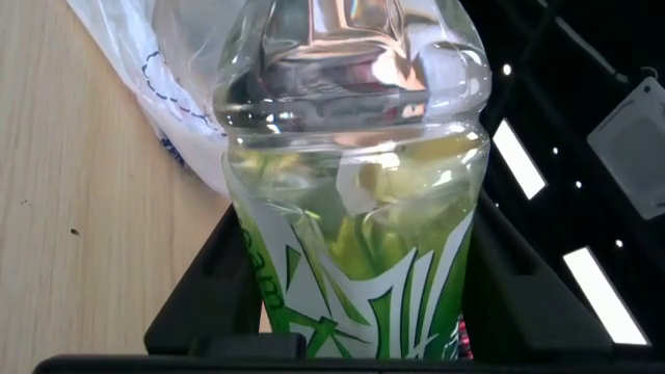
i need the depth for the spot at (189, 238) I'd estimate 27.0 centimeters.
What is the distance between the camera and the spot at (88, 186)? 18.0 centimeters or so.
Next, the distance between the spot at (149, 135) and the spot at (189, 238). approx 8.6 centimeters
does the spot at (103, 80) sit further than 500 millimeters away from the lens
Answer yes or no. No
